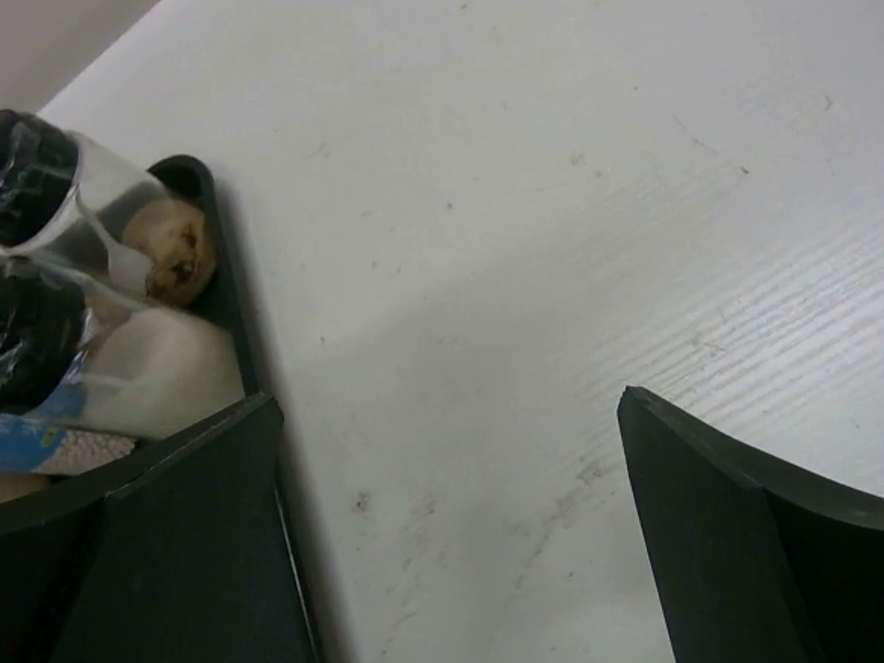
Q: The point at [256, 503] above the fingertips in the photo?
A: No
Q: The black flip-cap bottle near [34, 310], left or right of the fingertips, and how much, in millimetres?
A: Left: 149 mm
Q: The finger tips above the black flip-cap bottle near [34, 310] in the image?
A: No
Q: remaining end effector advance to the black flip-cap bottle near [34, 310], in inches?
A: 2 in
